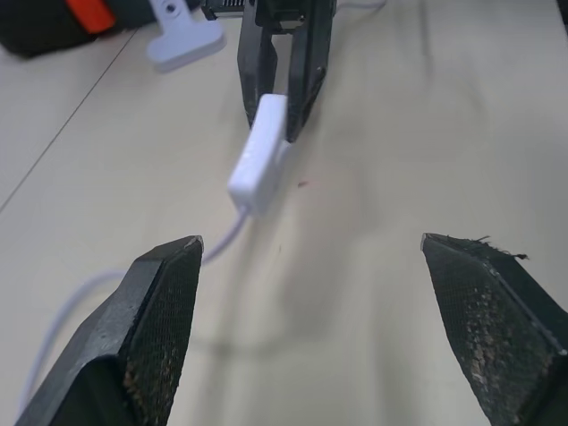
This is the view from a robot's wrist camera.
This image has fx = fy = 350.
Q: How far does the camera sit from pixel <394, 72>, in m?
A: 0.253 m
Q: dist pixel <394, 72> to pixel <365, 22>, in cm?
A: 7.3 cm
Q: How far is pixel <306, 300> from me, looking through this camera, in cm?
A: 17.9 cm
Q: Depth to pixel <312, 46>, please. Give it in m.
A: 0.172 m
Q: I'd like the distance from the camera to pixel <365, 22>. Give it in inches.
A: 11.6 in
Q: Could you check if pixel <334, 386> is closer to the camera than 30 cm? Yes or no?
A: yes
